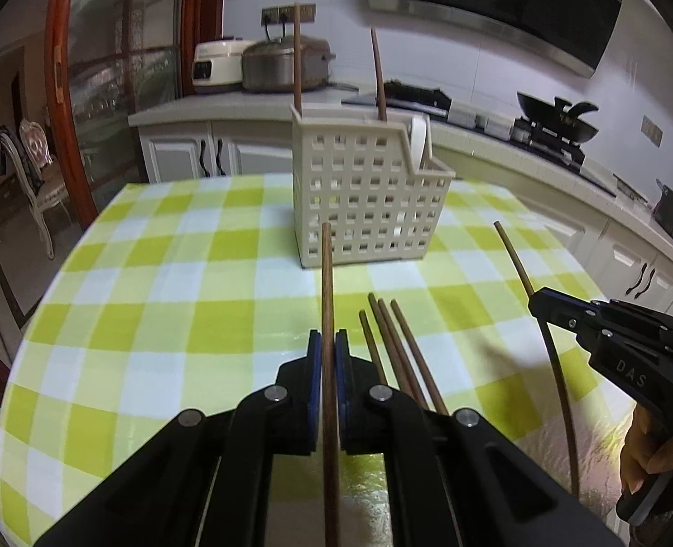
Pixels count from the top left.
In camera coordinates, the point at x=536, y=353 has a depth of twenty-two centimetres.
A string stretched from the point at x=267, y=94 to the point at x=243, y=473 would measure ninety-six centimetres.
The distance between the lens and the point at x=267, y=94 is seventy-five centimetres.
The z-distance from the camera to the point at x=243, y=473 is five centimetres.
Comparing the point at x=306, y=137 and the point at x=247, y=222, the more distant object is the point at x=247, y=222.
